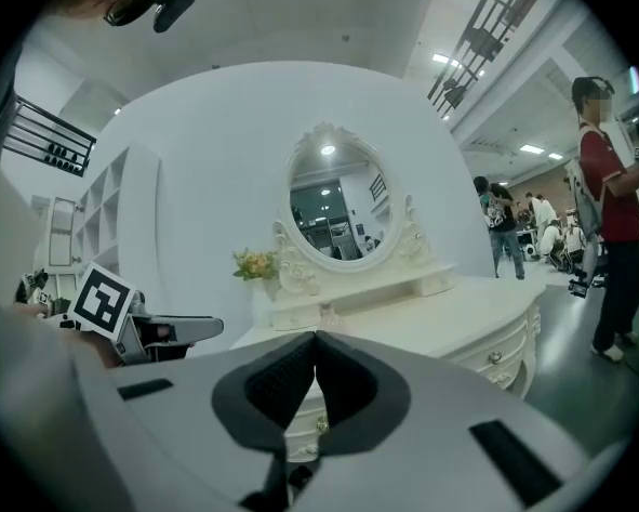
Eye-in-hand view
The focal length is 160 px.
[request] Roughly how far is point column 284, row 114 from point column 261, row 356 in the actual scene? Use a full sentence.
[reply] Taking depth into account, point column 284, row 114 and point column 261, row 356 are 104.7 cm apart.
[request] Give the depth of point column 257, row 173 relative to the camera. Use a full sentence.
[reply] The z-distance from the camera to point column 257, row 173 is 69.8 cm.
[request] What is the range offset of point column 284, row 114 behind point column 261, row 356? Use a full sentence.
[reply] From the viewpoint, point column 284, row 114 is farther than point column 261, row 356 by approximately 63.3 cm.
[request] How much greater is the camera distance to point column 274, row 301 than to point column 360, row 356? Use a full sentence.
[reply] With point column 360, row 356 set to zero depth, point column 274, row 301 sits at 56.8 cm.
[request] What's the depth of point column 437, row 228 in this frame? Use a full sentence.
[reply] The range from the camera to point column 437, row 228 is 66.1 cm.
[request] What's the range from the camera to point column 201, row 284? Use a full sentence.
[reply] The distance between the lens and point column 201, row 284 is 69.1 cm.
